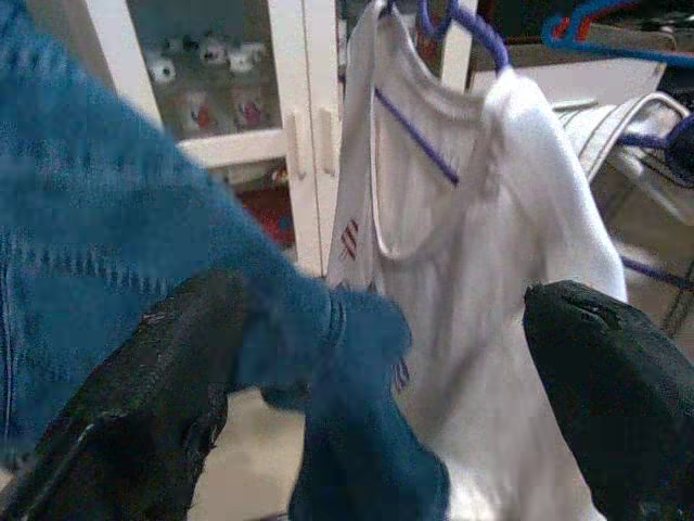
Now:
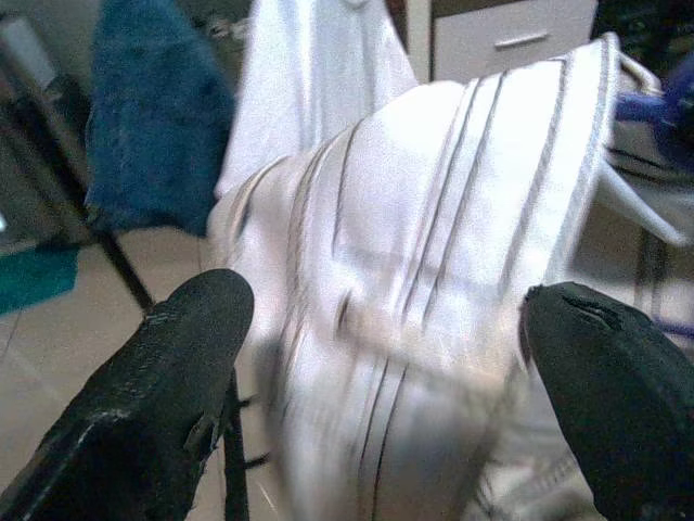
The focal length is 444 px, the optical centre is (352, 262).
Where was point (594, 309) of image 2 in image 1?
on the gripper
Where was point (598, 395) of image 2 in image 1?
on the gripper
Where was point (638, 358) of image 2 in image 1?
on the gripper
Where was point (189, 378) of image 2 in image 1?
on the gripper
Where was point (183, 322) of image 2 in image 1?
on the gripper
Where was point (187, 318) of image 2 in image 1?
on the gripper
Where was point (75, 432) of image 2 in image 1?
on the gripper
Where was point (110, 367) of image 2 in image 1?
on the gripper
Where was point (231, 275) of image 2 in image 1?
on the gripper
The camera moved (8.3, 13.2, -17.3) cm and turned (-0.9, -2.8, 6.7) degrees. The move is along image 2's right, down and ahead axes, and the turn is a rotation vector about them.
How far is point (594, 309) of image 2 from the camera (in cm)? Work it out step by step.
In image 1: it moves with the camera, so can't triangulate
Depth ≈ 8.0 cm
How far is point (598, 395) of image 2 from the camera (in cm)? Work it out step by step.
In image 1: it moves with the camera, so can't triangulate
Depth ≈ 7.6 cm
